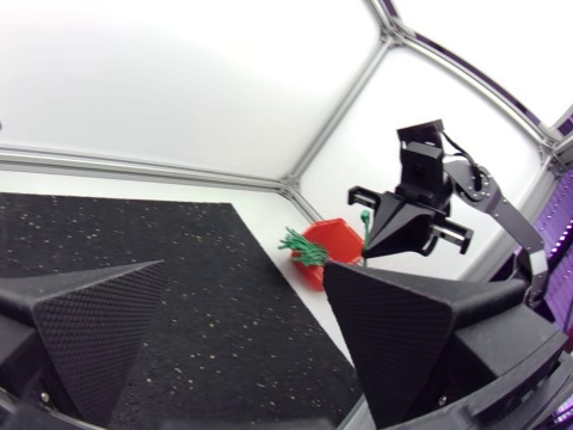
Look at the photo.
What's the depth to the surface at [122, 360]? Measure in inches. 2.3 inches
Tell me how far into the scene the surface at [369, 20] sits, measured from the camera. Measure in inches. 27.6 inches
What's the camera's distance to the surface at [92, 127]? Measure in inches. 17.3 inches
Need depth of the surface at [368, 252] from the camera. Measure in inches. 9.4 inches
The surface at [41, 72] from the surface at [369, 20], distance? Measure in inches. 36.4 inches
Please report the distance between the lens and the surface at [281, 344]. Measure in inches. 18.4 inches
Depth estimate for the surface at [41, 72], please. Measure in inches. 11.0 inches
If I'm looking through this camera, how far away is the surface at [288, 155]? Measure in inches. 38.3 inches
